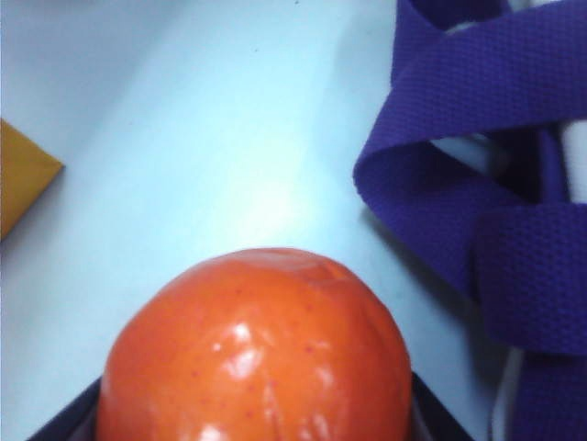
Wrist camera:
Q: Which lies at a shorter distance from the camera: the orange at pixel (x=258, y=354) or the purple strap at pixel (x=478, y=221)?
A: orange
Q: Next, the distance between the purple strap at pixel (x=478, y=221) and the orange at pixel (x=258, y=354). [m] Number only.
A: 0.076
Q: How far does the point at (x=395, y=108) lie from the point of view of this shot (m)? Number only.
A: 0.133
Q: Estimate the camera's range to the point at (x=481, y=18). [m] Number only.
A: 0.143
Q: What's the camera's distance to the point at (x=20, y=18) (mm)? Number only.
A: 215
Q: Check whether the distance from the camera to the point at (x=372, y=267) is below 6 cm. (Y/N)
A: N
